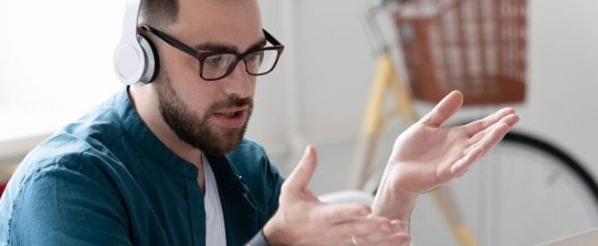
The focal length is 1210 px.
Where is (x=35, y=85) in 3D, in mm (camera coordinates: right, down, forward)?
(-651, -92, 2997)

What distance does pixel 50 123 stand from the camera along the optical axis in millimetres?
2801

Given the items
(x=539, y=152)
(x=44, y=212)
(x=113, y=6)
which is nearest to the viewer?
(x=44, y=212)

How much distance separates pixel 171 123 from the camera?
5.41 feet

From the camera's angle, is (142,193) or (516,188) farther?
(516,188)

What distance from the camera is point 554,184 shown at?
3.54 meters

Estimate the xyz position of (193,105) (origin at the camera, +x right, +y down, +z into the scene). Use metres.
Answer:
(-0.14, -0.02, 1.62)

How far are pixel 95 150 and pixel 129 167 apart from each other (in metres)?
0.07

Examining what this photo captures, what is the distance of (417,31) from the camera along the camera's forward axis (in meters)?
3.09

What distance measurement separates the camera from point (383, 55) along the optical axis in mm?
3155

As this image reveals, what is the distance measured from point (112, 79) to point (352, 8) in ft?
3.02

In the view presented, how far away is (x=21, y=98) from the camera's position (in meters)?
3.03

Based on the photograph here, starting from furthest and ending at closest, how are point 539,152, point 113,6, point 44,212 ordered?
1. point 539,152
2. point 113,6
3. point 44,212

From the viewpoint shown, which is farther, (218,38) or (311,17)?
(311,17)

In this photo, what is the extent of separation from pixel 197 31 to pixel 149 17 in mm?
80

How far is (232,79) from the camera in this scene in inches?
63.6

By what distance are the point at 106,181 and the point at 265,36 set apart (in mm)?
329

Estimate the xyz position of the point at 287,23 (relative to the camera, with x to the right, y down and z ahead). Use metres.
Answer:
(-0.03, -0.25, 3.10)

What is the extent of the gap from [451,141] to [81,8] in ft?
4.81

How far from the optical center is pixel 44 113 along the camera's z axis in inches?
115

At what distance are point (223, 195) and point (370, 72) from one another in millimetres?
1830

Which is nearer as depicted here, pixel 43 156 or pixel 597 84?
pixel 43 156

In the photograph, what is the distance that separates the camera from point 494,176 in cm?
365
